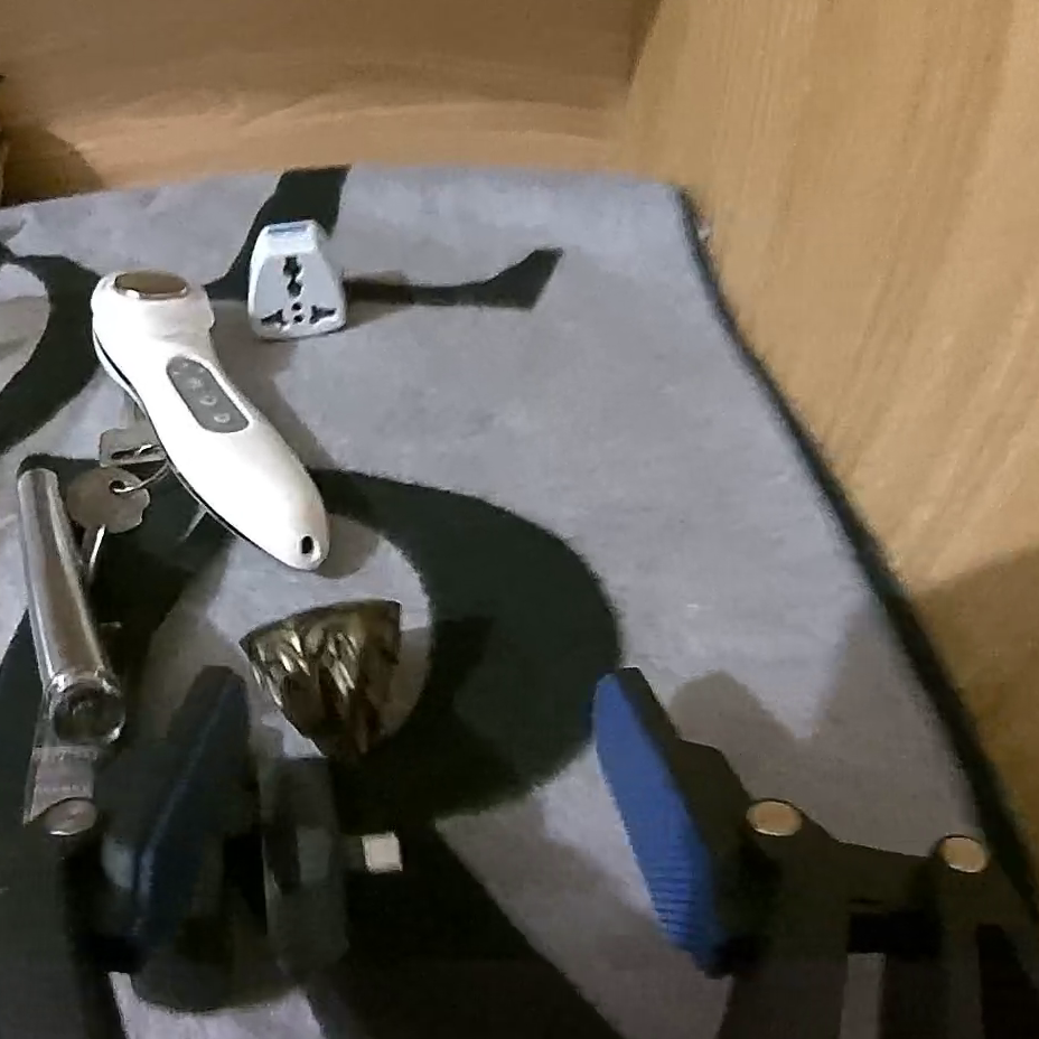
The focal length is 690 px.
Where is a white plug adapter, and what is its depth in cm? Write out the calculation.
Position in the image: (299, 295)
Edges: (247, 288), (339, 273)
Size in the image = sqrt((339 - 247)^2 + (288 - 273)^2) = 93 px
Physical size: about 3.4 cm
Distance = focal length * physical size / size in the image = 690 * 3.4 / 93 = 25.2 cm
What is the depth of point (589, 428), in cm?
21.3
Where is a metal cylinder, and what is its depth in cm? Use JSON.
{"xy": [62, 611], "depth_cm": 13.6}
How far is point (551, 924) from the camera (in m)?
0.112
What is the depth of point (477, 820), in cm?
12.9
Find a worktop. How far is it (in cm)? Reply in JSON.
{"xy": [941, 242], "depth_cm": 12.3}
